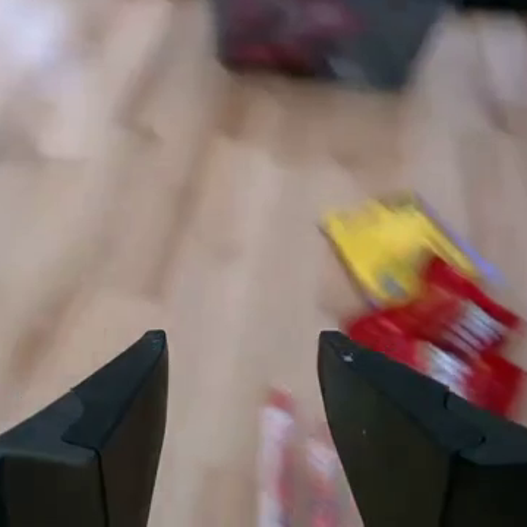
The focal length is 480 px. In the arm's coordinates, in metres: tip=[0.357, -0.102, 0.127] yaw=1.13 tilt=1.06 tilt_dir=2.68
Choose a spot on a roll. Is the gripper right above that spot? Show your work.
Roll: at (277, 457)
Going straight down, the gripper lands at: (216, 504)
Gap right in the picture ≈ 0.029 m
Gap up in the picture ≈ 0.019 m
Picture right, in the arm's axes = (cos(yaw), sin(yaw)) = (cos(1.13), sin(1.13)) = (0.427, 0.904)
Picture up, in the arm's axes = (-sin(yaw), cos(yaw)) = (-0.904, 0.427)
Move = gap right · picture right + gap up · picture up = 0.029 · (0.427, 0.904) + 0.019 · (-0.904, 0.427) = (-0.005, 0.034) m
New position = tip + move = (0.357, -0.102) + (-0.005, 0.034) = (0.352, -0.068) m
Length of the move = √((-0.005)² + 0.034²) = 0.034 m
Lined up (within 0.02 m)? 0.034 ≥ 0.02, so no
